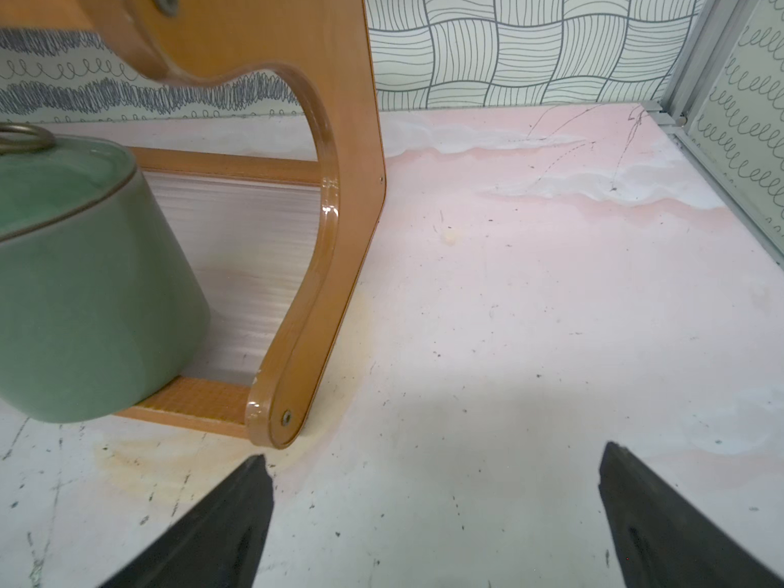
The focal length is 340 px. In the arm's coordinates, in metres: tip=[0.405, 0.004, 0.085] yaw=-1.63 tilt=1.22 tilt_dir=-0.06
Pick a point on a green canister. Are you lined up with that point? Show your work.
Green canister: pixel (79, 314)
Spot straight below the gripper: (435, 523)
Gap right in the picture ≈ -0.123 m
Gap up in the picture ≈ 0.042 m
Picture right, in the arm's axes = (cos(yaw), sin(yaw)) = (cos(-1.63), sin(-1.63)) = (-0.059, -0.998)
Picture up, in the arm's axes = (-sin(yaw), cos(yaw)) = (0.998, -0.059)
Move = gap right * picture right + gap up * picture up = -0.123 * (-0.059, -0.998) + 0.042 * (0.998, -0.059) = (0.049, 0.120) m
Goal = tip + move = (0.405, 0.004) + (0.049, 0.120) = (0.454, 0.124) m
Distance to move = sqrt(0.049^2 + 0.120^2) = 0.130 m
Lined up (within 0.02 m)? 0.130 >= 0.02, so no
